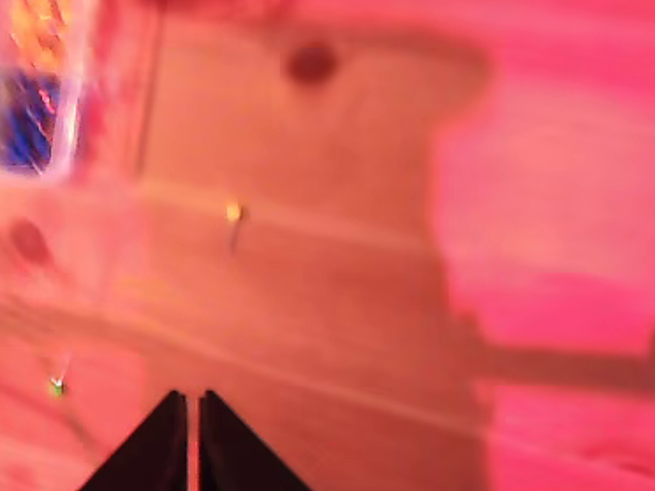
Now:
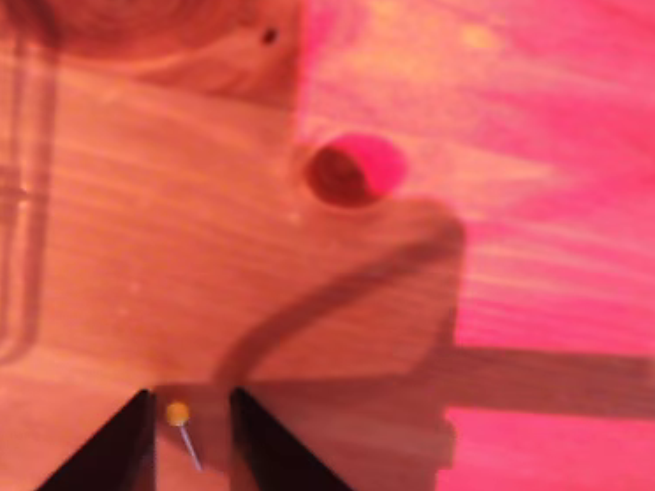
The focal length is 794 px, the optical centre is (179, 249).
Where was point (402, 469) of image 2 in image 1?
[347, 251]
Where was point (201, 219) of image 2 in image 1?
[233, 96]
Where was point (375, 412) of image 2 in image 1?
[329, 213]
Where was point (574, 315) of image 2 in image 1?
[438, 146]
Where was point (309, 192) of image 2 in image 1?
[289, 78]
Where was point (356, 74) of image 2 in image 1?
[312, 13]
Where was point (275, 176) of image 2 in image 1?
[272, 70]
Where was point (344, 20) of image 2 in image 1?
out of view
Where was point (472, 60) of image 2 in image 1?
[370, 3]
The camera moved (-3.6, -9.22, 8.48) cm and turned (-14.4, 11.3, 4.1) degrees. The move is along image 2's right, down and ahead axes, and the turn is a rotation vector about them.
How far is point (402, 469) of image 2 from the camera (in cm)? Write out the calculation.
In image 1: (347, 251)
Lens distortion: small
With the camera's turn undone = (347, 251) rotated by (14.4, -11.3, -4.1) degrees = (183, 42)
Shift in y = 42 - 469 = -427 px
Pixels from centre = 42 - 249 = -207 px
Depth = (focal length · move down - pixels from centre · move ahead) / shift = (794 · (-9.22) - (-207) · 8.48) / (-427) = (-7320.68 - (-1755.36)) / (-427) = -5565.32 / (-427) = 13.0 cm
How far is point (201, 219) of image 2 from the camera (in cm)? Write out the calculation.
In image 1: (233, 96)
Lens distortion: small
With the camera's turn undone = (233, 96) rotated by (14.4, -11.3, -4.1) degrees = (53, -127)
Shift in y = -127 - 219 = -346 px
Pixels from centre = -127 - 249 = -376 px
Depth = (focal length · move down - pixels from centre · move ahead) / shift = (794 · (-9.22) - (-376) · 8.48) / (-346) = (-7320.68 - (-3188.48)) / (-346) = -4132.2 / (-346) = 11.9 cm
